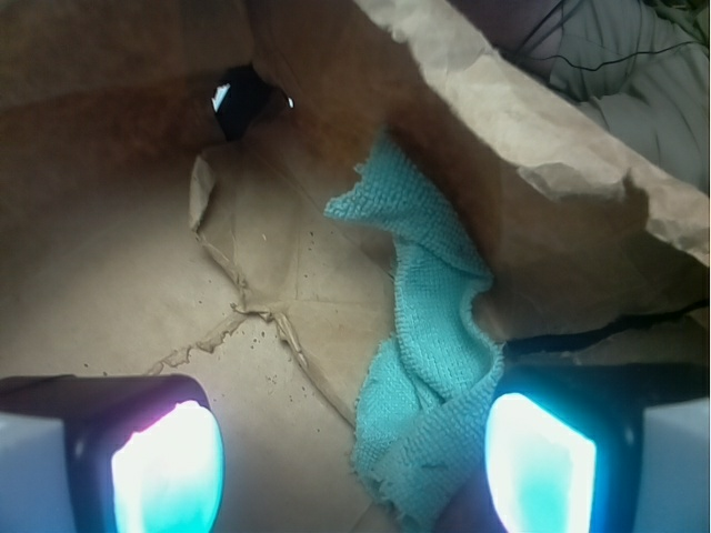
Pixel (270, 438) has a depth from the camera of 144 mm.
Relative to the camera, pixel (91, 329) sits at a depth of 148 mm.
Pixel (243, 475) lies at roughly 139 mm from the camera.
